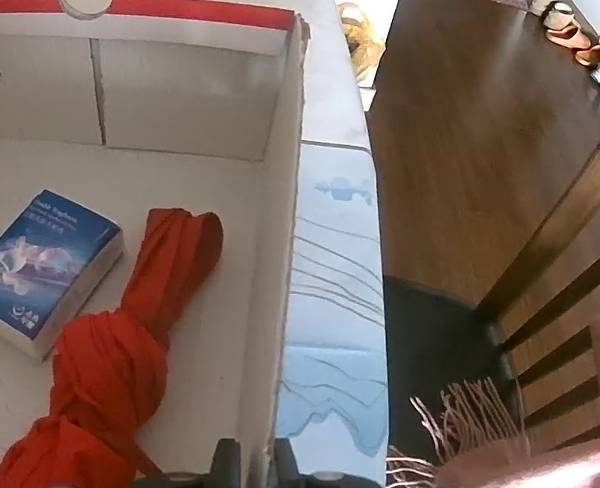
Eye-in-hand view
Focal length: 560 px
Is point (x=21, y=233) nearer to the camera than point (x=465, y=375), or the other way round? point (x=21, y=233)
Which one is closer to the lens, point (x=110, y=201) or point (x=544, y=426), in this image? point (x=110, y=201)
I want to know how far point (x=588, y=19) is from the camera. 2218 mm
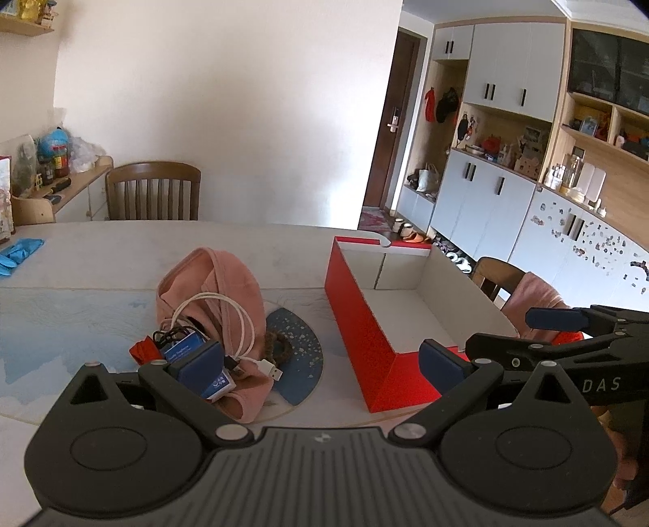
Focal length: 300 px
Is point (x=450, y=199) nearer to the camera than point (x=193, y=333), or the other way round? point (x=193, y=333)
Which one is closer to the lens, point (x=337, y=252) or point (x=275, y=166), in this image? point (x=337, y=252)
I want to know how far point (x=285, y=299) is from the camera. 529 mm
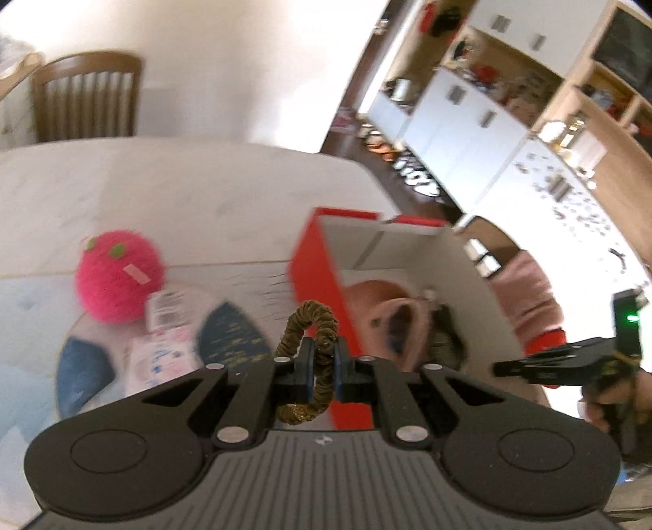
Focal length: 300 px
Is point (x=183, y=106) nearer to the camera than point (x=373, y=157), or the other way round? point (x=183, y=106)
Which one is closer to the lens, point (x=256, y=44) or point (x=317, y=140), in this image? point (x=256, y=44)
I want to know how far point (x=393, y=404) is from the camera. 70 mm
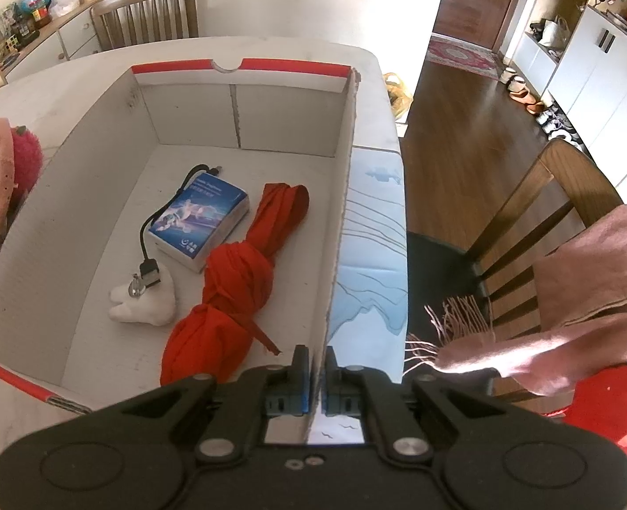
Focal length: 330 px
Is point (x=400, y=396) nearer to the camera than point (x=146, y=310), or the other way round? point (x=400, y=396)
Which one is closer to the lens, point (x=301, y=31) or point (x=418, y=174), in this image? point (x=301, y=31)
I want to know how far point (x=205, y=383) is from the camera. 81 mm
